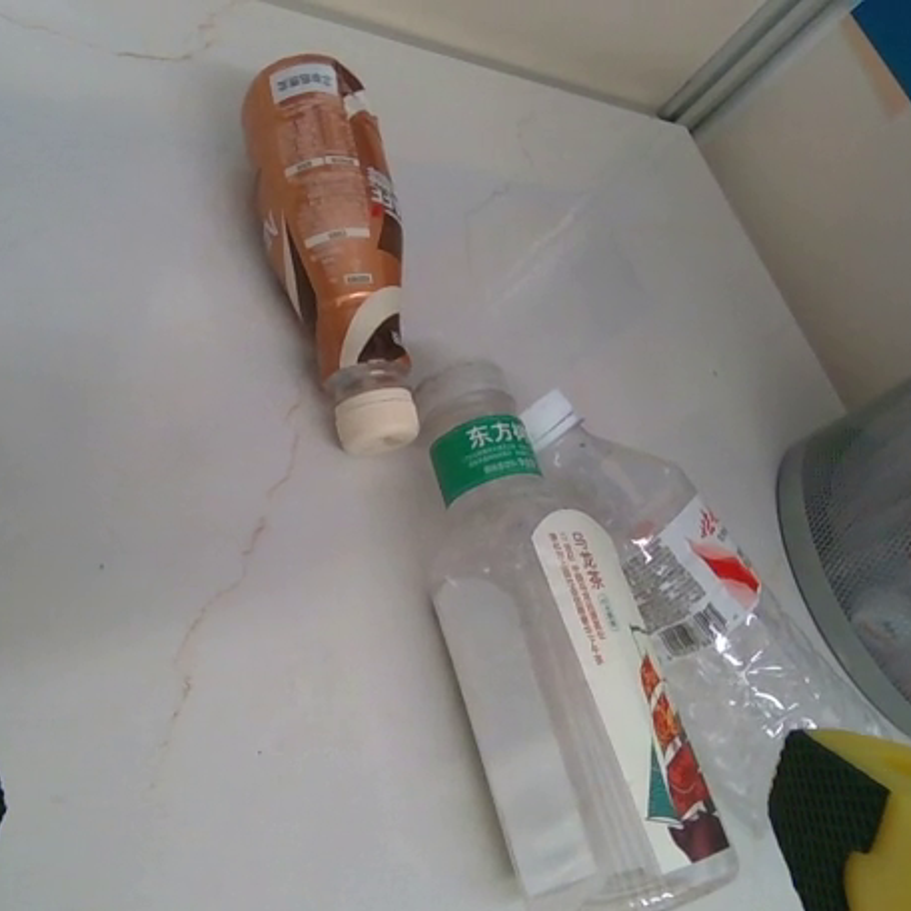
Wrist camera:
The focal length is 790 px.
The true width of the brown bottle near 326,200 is 55 mm.
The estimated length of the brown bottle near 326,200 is 166 mm.
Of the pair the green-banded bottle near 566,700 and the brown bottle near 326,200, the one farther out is the brown bottle.
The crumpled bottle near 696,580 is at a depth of 304 mm.
